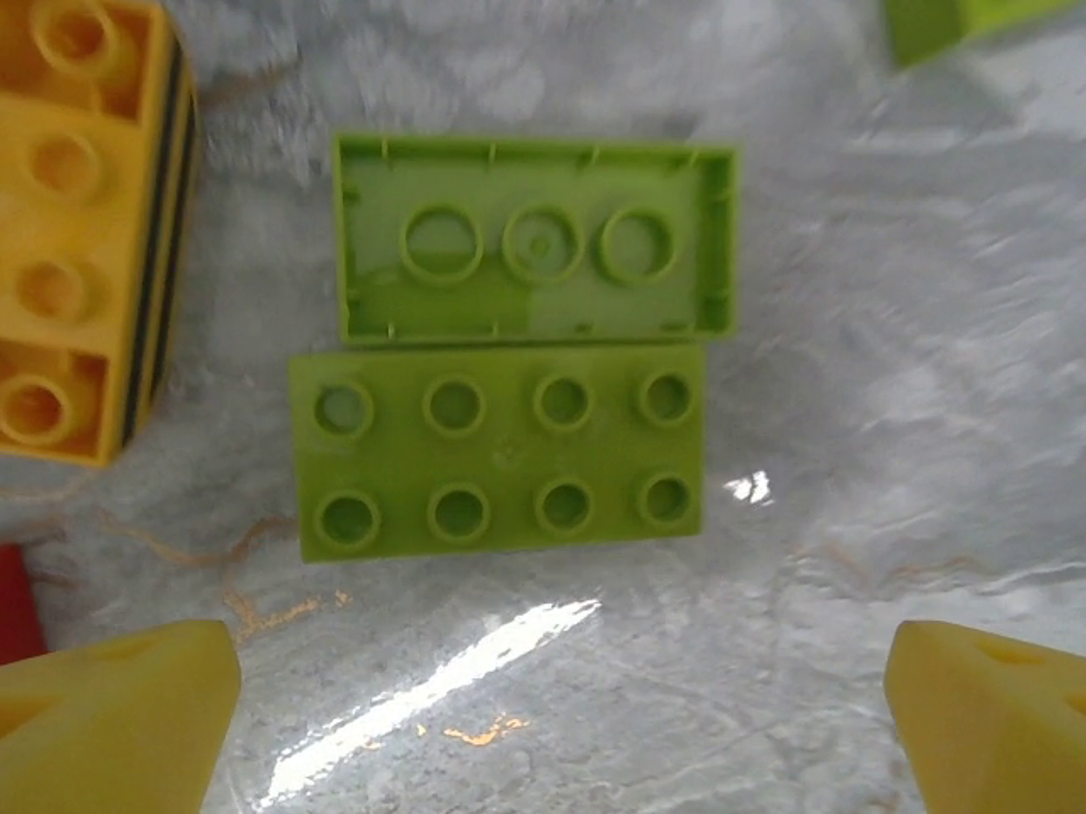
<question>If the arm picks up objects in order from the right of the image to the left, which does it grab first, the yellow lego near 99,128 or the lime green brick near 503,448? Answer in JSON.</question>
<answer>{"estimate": "the lime green brick"}</answer>
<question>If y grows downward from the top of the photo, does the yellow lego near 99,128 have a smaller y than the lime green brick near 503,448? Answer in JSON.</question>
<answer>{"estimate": "yes"}</answer>
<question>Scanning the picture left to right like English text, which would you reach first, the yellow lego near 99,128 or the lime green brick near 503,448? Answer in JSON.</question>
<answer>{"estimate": "the yellow lego"}</answer>
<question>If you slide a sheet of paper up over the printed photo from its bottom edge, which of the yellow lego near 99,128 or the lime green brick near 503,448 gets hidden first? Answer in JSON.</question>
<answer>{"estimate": "the lime green brick"}</answer>
